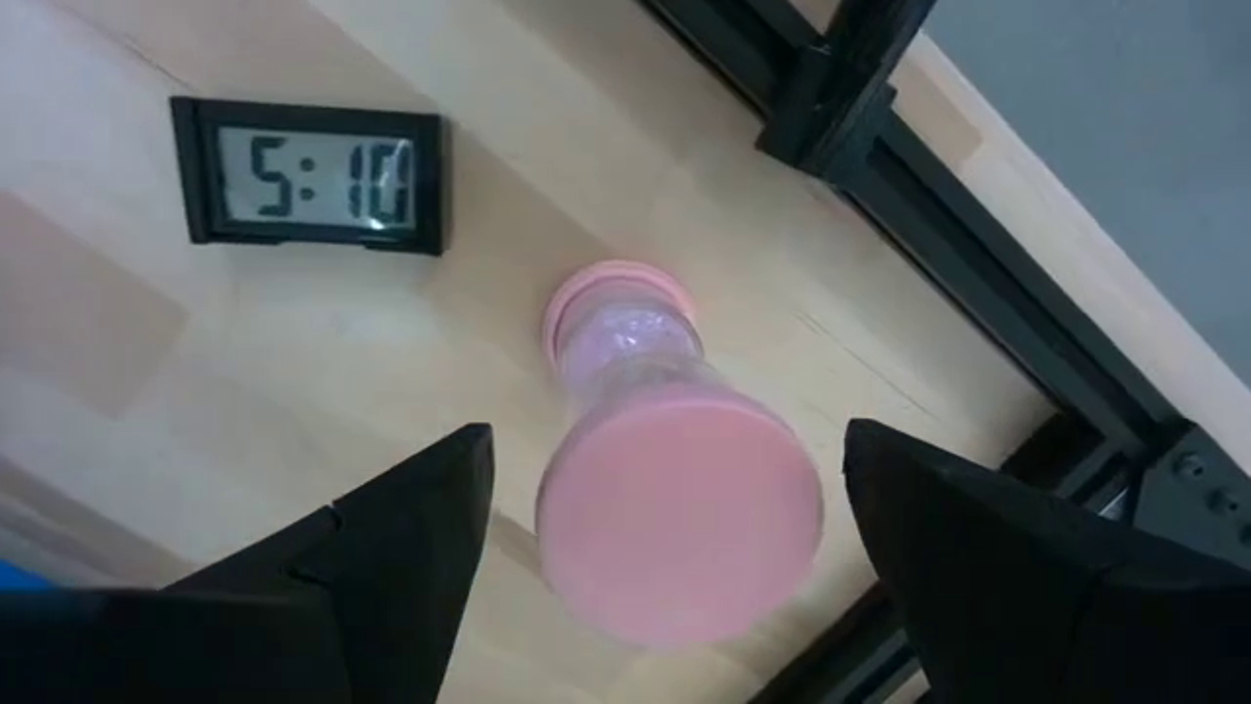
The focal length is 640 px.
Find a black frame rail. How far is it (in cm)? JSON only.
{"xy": [939, 257], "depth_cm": 17.5}
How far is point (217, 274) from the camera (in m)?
0.176
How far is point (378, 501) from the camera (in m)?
0.076
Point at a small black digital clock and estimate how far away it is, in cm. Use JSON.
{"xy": [315, 178], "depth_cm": 15.8}
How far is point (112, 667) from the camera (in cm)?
3.7
